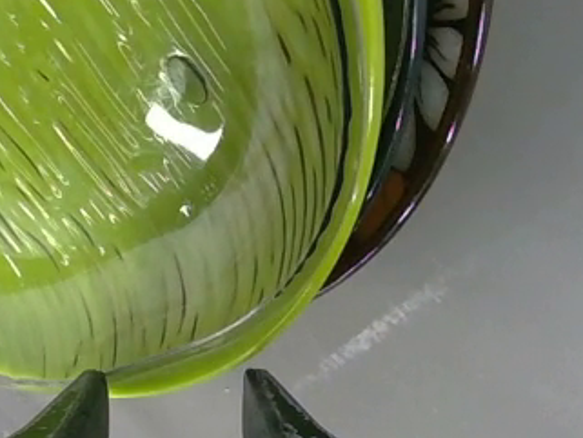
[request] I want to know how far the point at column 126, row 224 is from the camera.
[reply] Close to 5.5 inches.
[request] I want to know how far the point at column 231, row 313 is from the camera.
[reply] Close to 5.4 inches.
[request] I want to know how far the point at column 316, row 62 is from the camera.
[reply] Close to 4.4 inches.
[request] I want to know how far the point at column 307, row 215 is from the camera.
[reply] Close to 4.8 inches.
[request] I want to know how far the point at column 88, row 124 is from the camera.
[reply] Close to 5.3 inches.
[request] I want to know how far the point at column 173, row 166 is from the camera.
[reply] Close to 5.2 inches.
